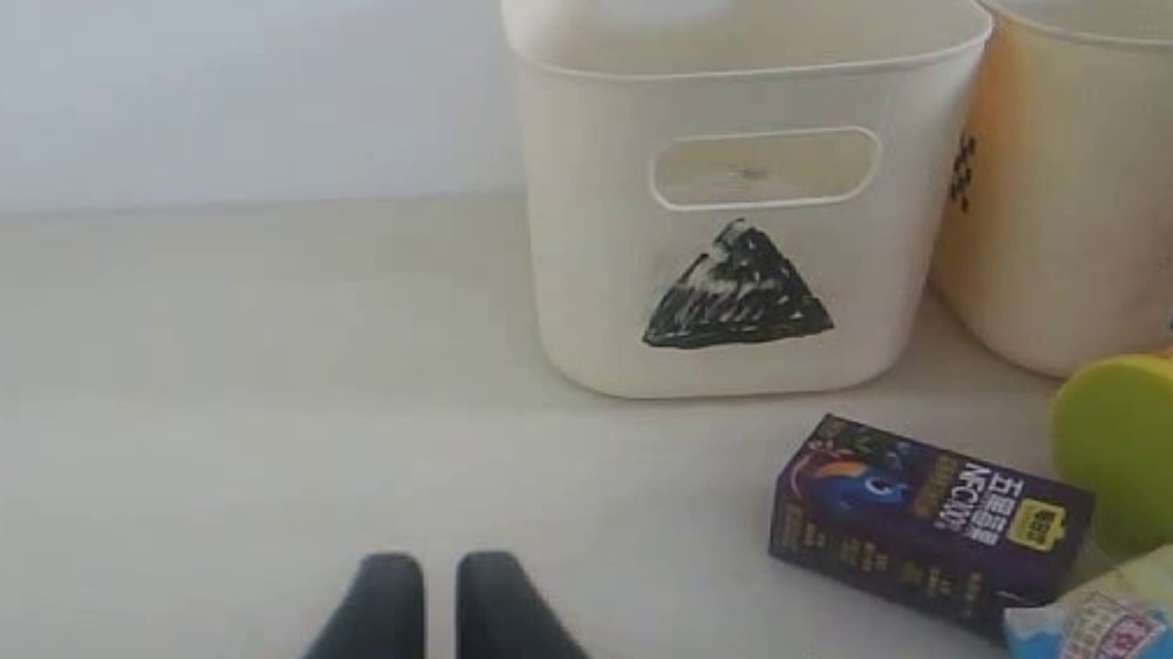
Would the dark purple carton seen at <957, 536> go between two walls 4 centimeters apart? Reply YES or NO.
NO

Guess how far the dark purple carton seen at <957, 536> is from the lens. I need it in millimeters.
Its depth is about 357 millimeters.

